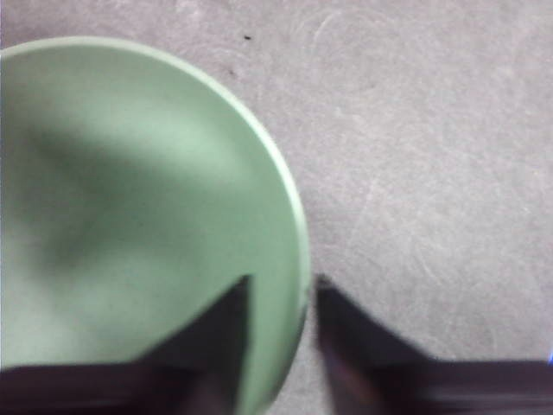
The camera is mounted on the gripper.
Find out if the spot at pixel (414, 360) is farther than 3.1 centimetres from the camera
Yes.
In this picture, how far from the camera is the spot at pixel (474, 271) in centimeters?
24.9
closest to cam between the spot at pixel (460, 273) and the spot at pixel (66, 156)?
spot at pixel (66, 156)
I need to know which of the spot at pixel (370, 65) and the spot at pixel (141, 169) is farther from the camera.
spot at pixel (370, 65)
Estimate how far from the lens the spot at pixel (312, 267) is. (in centimeters)
24.6
